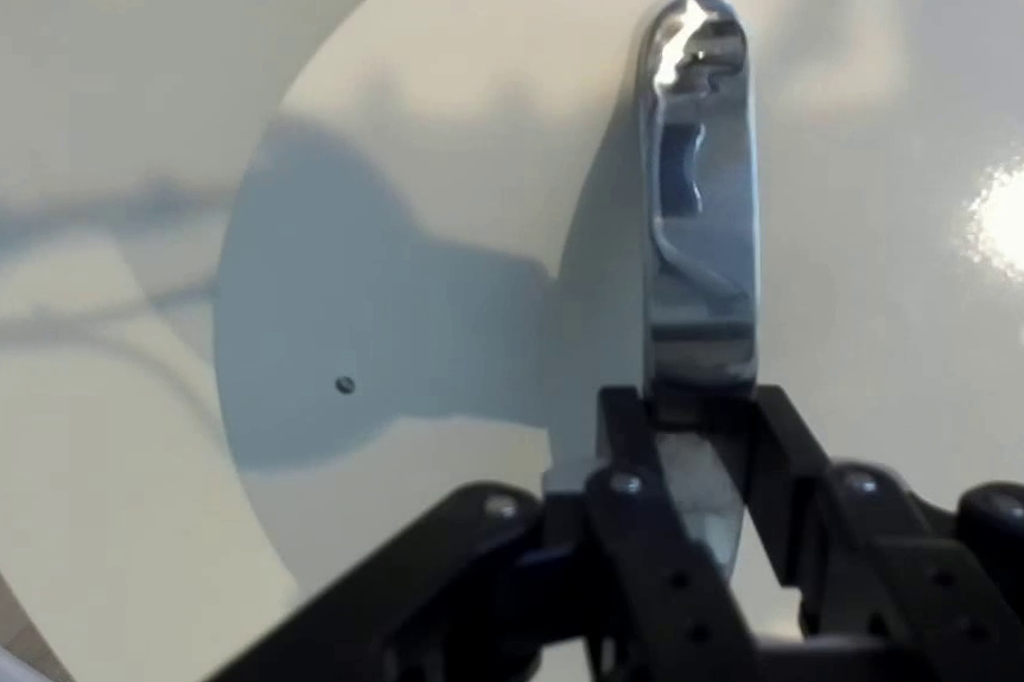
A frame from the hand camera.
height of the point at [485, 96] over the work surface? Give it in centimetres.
It's 15.7 centimeters up.

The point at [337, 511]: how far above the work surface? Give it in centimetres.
Its height is 16.0 centimeters.

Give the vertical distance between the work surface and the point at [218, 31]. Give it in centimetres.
It's 0.0 centimeters up.

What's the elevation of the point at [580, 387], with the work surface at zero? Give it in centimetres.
Its height is 16.0 centimeters.

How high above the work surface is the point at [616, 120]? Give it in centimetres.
Its height is 15.8 centimeters.

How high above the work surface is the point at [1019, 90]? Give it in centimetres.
Its height is 15.9 centimeters.

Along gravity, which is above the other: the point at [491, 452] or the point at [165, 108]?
The point at [491, 452] is higher.

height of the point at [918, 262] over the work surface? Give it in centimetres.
It's 16.0 centimeters up.

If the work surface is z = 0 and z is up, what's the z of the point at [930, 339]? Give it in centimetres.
It's 16.1 centimeters up.

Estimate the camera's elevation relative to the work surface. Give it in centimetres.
The camera is at 34.2 centimeters.

